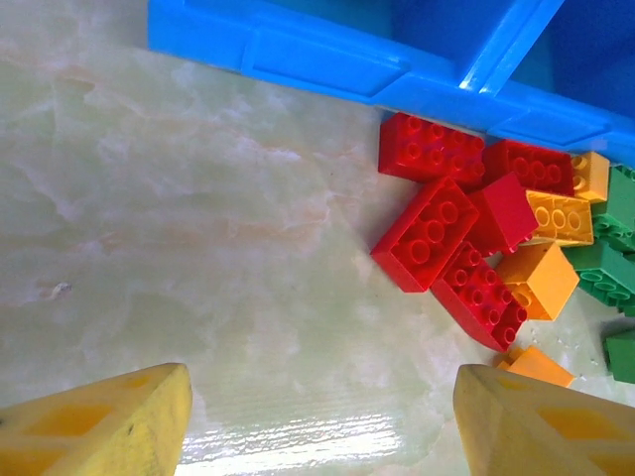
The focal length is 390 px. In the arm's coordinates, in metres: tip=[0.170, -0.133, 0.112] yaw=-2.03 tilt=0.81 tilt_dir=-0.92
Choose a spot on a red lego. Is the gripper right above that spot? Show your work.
Red lego: at (429, 232)
Where the gripper would land: (232, 336)
Offset right in the picture ≈ 0.104 m
Offset up in the picture ≈ 0.057 m
Picture right, in the arm's axes = (cos(yaw), sin(yaw)) = (cos(-2.03), sin(-2.03)) = (-0.443, -0.896)
Picture up, in the arm's axes = (-sin(yaw), cos(yaw)) = (0.896, -0.443)
Move = offset right × picture right + offset up × picture up = 0.104 × (-0.443, -0.896) + 0.057 × (0.896, -0.443) = (0.005, -0.118) m
Target = tip + move = (0.170, -0.133) + (0.005, -0.118) = (0.175, -0.251) m
Distance to move = √(0.005² + (-0.118)²) = 0.118 m
Lined up (within 0.02 m)? 0.118 ≥ 0.02, so no
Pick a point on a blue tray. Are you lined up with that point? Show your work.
Blue tray: at (534, 71)
Where the gripper would land: (232, 336)
Offset right in the picture ≈ 0.221 m
Offset up in the picture ≈ 0.198 m
Picture right, in the arm's axes = (cos(yaw), sin(yaw)) = (cos(-2.03), sin(-2.03)) = (-0.443, -0.896)
Picture up, in the arm's axes = (-sin(yaw), cos(yaw)) = (0.896, -0.443)
Move = offset right × picture right + offset up × picture up = 0.221 × (-0.443, -0.896) + 0.198 × (0.896, -0.443) = (0.080, -0.286) m
Target = tip + move = (0.170, -0.133) + (0.080, -0.286) = (0.250, -0.419) m
Distance to move = √(0.080² + (-0.286)²) = 0.297 m
Lined up (within 0.02 m)? 0.297 ≥ 0.02, so no
